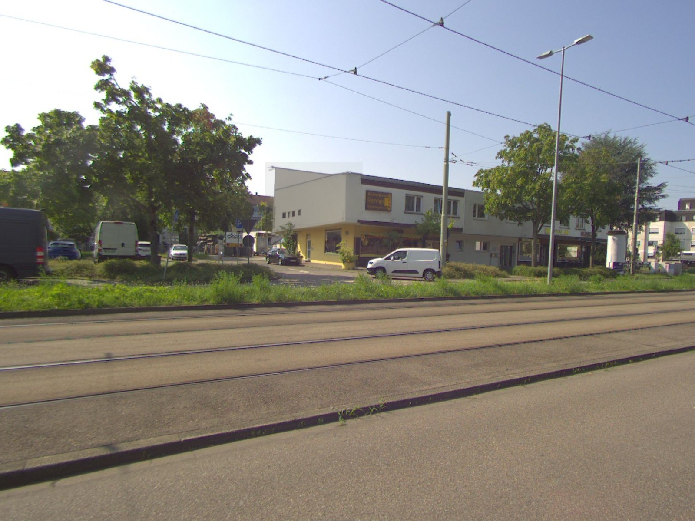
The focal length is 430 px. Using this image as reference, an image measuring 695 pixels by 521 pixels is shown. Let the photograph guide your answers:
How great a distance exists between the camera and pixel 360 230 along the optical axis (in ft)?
116

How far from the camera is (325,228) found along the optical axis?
129ft

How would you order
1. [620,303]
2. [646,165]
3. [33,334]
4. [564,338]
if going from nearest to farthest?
1. [33,334]
2. [564,338]
3. [620,303]
4. [646,165]

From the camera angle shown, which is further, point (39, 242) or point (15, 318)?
point (39, 242)

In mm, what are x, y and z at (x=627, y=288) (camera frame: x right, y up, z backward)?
(13180, -1264, -20115)

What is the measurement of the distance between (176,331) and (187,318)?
124cm

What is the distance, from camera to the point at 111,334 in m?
6.52

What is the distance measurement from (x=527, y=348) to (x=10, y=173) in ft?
139

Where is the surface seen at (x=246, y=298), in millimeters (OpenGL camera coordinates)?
(-2512, -899, -10568)

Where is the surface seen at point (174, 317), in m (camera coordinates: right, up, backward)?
(-3.36, -1.06, -8.32)

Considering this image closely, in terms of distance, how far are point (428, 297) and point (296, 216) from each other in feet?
91.4

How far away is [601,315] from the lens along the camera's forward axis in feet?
36.5

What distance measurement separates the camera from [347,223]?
3603cm

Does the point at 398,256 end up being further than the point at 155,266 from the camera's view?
Yes

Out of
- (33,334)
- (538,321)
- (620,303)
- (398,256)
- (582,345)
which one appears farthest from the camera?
(398,256)

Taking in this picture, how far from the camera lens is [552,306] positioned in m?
12.5

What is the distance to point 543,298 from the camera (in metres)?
14.9

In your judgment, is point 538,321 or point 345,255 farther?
point 345,255

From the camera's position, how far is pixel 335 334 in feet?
24.3

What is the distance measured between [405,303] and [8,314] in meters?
8.83

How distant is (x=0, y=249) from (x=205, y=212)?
12662 mm

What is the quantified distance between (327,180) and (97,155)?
1925 cm

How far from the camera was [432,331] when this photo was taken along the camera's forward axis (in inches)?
320
